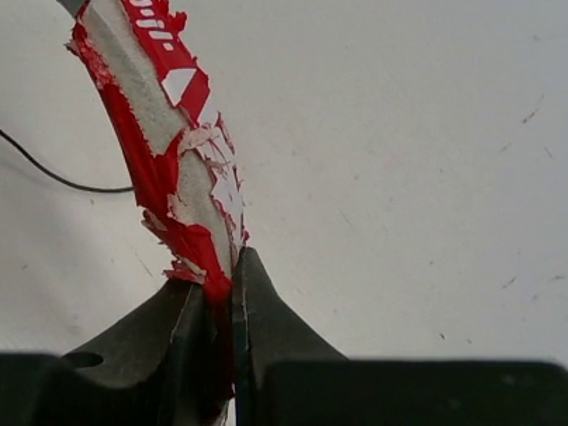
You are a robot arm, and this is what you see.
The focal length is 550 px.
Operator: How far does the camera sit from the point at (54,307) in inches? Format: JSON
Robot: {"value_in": 12.9}
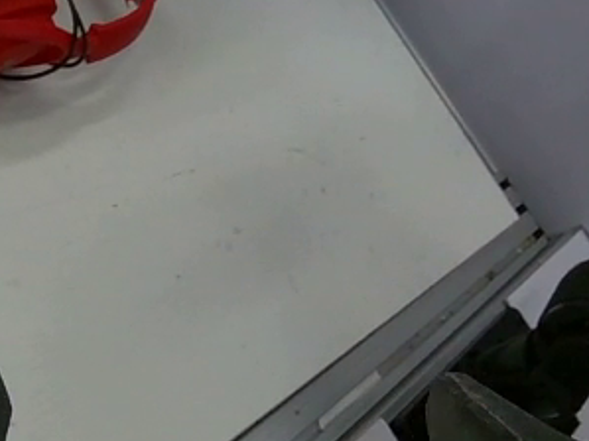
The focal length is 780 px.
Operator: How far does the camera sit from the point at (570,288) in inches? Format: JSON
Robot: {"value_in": 19.9}
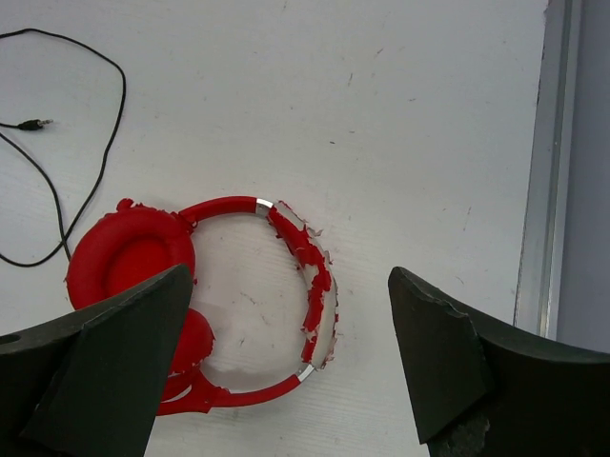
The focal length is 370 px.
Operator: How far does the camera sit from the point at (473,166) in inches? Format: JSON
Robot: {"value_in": 13.8}
